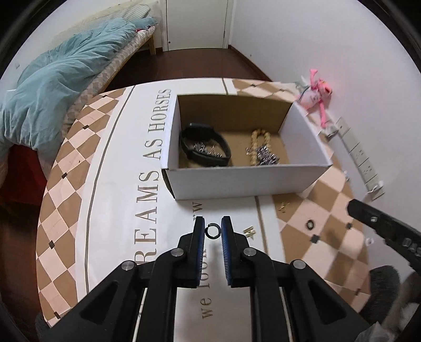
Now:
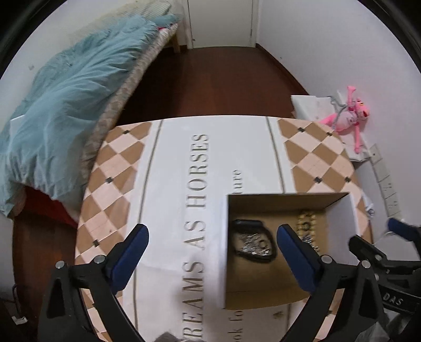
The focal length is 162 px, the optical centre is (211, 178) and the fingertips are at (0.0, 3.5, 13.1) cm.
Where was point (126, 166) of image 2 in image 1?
[101, 115]
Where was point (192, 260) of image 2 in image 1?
[148, 170]
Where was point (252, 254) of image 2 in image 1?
[205, 155]
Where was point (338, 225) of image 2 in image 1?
[293, 135]
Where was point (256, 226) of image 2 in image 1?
[208, 129]
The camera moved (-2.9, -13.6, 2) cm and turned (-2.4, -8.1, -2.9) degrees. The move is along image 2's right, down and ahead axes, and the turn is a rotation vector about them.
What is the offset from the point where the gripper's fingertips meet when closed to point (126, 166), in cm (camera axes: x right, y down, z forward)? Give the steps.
Match in image 1: (101, 115)
Lens distortion: too large to triangulate
Depth by eye ≈ 27.5 cm
Right of the camera ≈ -16.0 cm
Down from the camera ≈ -2.3 cm
From the fingertips = (right, down, depth) - fingertips = (-16.0, -2.3, 27.5) - (0.0, 3.5, 13.1) = (-16.0, -5.8, 14.4) cm
If I closed now, would that point be between the fingertips? no
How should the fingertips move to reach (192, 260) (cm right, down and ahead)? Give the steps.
Match in image 1: (148, 170)
Lens distortion: too large to triangulate
Depth by eye ≈ 20.1 cm
Right of the camera ≈ -2.6 cm
Down from the camera ≈ 11.2 cm
From the fingertips = (right, down, depth) - fingertips = (-2.6, 11.2, 20.1) - (0.0, 3.5, 13.1) = (-2.6, 7.7, 7.0) cm
If I closed now, would that point be between the fingertips? no
